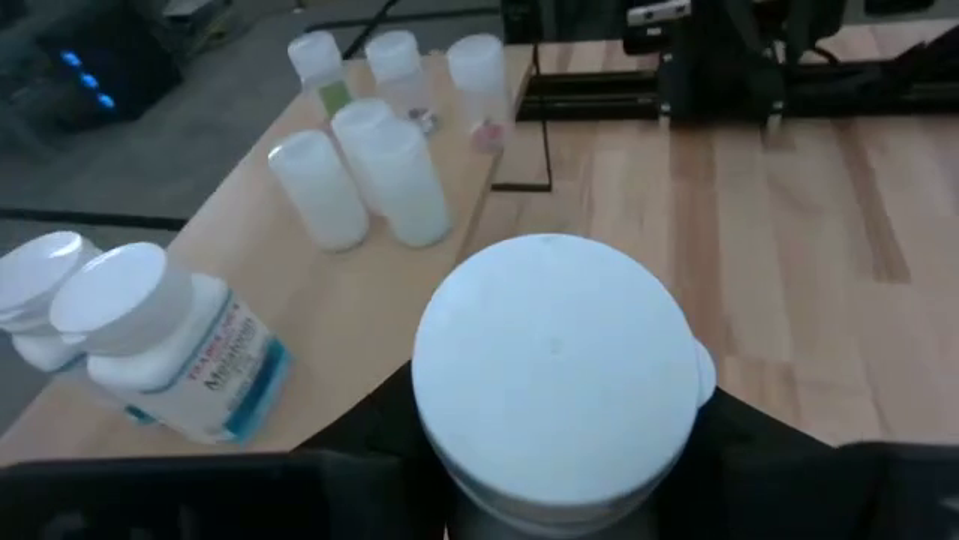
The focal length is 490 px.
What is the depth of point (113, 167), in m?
2.497
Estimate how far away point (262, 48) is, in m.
3.174
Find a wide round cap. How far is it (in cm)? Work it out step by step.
Pixel: (555, 374)
Edges: (448, 275), (657, 484)
Size in the image = √((657 − 448)² + (484 − 275)²) = 296 px
Actual size ≈ 4.2 cm
Depth = focal length × actual size / size in the image = 490 × 4.2 / 296 = 7.0 cm
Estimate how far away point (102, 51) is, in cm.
265.1
